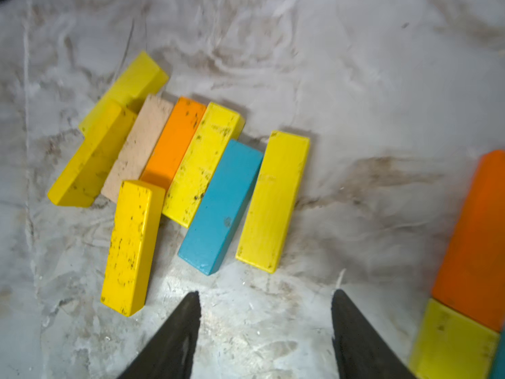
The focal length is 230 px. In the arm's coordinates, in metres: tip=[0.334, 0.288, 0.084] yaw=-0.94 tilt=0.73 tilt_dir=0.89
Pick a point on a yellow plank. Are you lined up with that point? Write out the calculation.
Yellow plank: at (452, 338)
Going straight down, the gripper lands at: (289, 275)
Offset right in the image ≈ 0.089 m
Offset up in the image ≈ -0.024 m
Image right, in the arm's axes = (cos(yaw), sin(yaw)) = (cos(-0.94), sin(-0.94)) = (0.590, -0.808)
Image up, in the arm's axes = (-sin(yaw), cos(yaw)) = (0.808, 0.590)
Move = offset right × image right + offset up × image up = 0.089 × (0.590, -0.808) + (-0.024) × (0.808, 0.590) = (0.033, -0.086) m
Goal = tip + move = (0.334, 0.288) + (0.033, -0.086) = (0.367, 0.202) m
Length of the move = √(0.033² + (-0.086)²) = 0.092 m
Lined up (within 0.02 m)? 0.092 ≥ 0.02, so no
